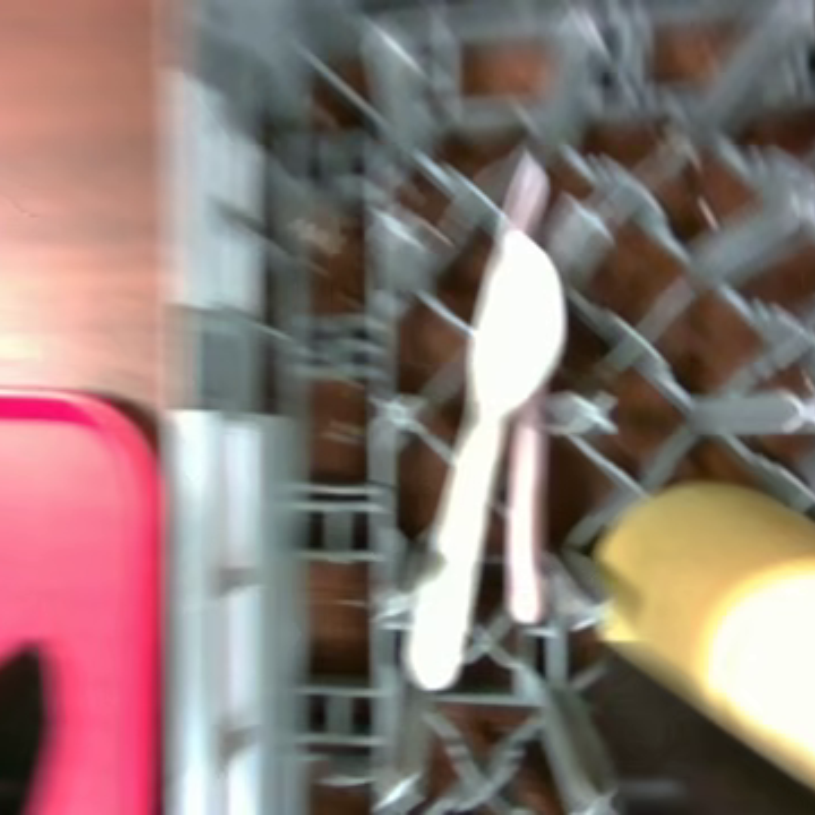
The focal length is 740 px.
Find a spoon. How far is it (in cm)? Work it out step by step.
Location: (517, 340)
Opposite edges: (442, 687), (537, 244)
Size in the image = sqrt((537 - 442)^2 + (687 - 244)^2) = 453 px
Real size ≈ 15.3 cm
Depth = focal length * real size / size in the image = 740 * 15.3 / 453 = 25.0 cm
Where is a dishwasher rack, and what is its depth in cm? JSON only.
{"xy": [290, 736], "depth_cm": 27.7}
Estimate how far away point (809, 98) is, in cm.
25.6
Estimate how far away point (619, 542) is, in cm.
23.2
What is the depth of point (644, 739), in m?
0.07
